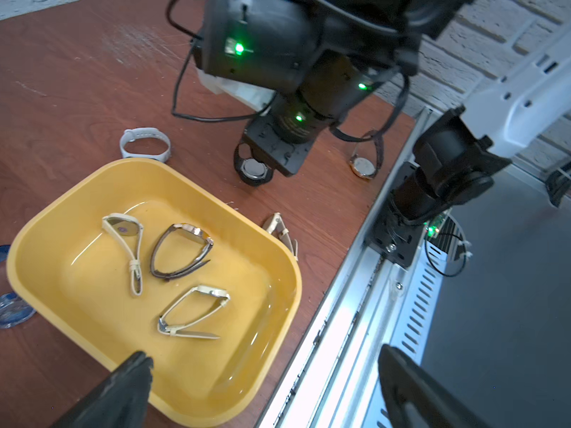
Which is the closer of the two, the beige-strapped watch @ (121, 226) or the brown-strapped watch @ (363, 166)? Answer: the beige-strapped watch
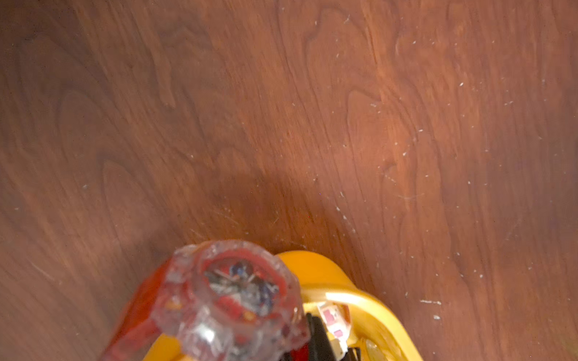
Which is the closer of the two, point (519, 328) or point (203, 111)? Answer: point (203, 111)
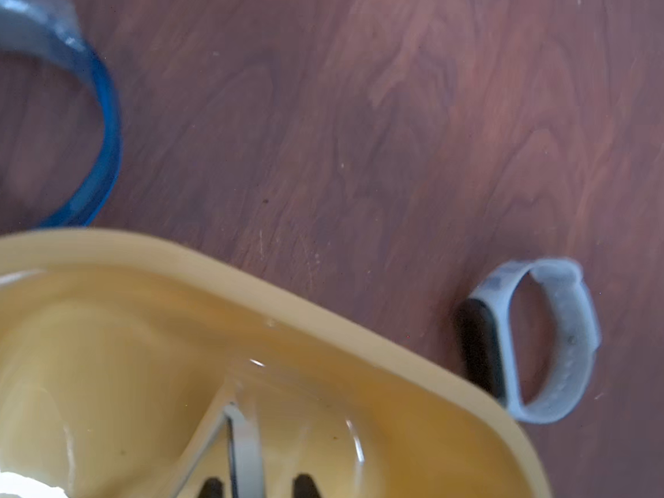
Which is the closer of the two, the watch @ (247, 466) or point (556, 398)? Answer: the watch @ (247, 466)
